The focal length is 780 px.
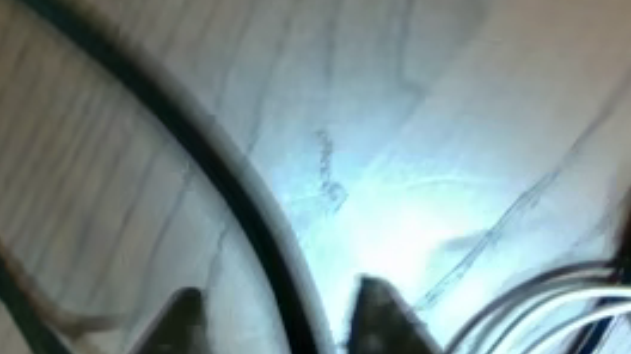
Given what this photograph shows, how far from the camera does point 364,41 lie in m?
0.20

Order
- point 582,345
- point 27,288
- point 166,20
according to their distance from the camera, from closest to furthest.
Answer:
point 166,20 → point 27,288 → point 582,345

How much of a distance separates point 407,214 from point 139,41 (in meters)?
0.09

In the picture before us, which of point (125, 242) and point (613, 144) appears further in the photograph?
point (613, 144)

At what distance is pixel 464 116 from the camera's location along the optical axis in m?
0.22

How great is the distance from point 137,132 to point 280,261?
0.06 m

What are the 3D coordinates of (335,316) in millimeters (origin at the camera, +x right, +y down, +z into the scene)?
(6, 41, 239)

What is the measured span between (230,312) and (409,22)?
0.10 meters

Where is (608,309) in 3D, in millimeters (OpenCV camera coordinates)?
(94, 42, 263)

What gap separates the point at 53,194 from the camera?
20.1cm

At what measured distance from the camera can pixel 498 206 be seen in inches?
9.34

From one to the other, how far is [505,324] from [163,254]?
0.367 ft

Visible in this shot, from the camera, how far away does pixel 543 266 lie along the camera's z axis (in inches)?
9.88

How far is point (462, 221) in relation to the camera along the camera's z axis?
0.24 meters

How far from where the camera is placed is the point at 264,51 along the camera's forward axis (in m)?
0.20

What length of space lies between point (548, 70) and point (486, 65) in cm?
1.9

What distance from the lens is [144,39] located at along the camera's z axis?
190 mm

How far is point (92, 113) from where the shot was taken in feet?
0.64

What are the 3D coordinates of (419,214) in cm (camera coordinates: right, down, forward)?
(3.0, 1.0, 23.1)

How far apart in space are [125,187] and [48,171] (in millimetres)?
20

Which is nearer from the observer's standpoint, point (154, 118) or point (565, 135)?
point (154, 118)

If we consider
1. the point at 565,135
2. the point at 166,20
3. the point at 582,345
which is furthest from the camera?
the point at 582,345

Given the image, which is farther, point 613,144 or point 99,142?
point 613,144
